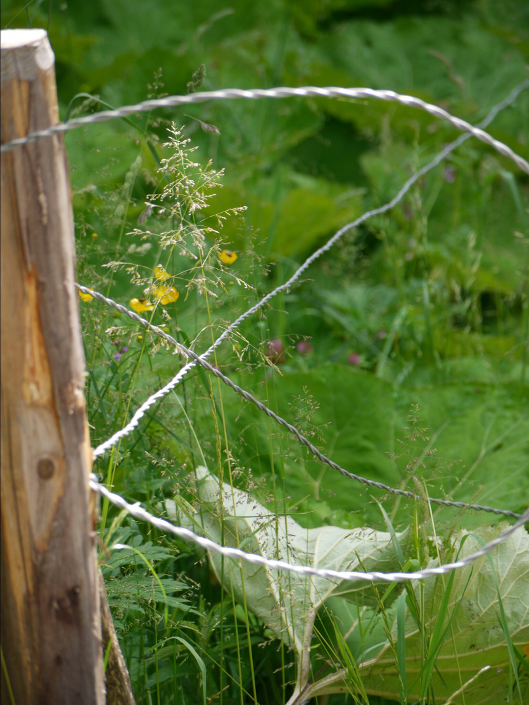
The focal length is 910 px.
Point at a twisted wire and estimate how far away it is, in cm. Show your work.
Pixel: (266, 411)
Edges: (79, 288), (516, 517)
Size in pixels = √((516 - 79)² + (517 - 288)²) = 493 px
Physical size ≈ 50.0 cm
Distance = focal length × physical size / size in pixels = 910 × 50.0 / 493 = 92.3 cm
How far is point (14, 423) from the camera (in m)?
0.724
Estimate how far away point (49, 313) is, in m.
0.716
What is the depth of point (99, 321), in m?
1.043
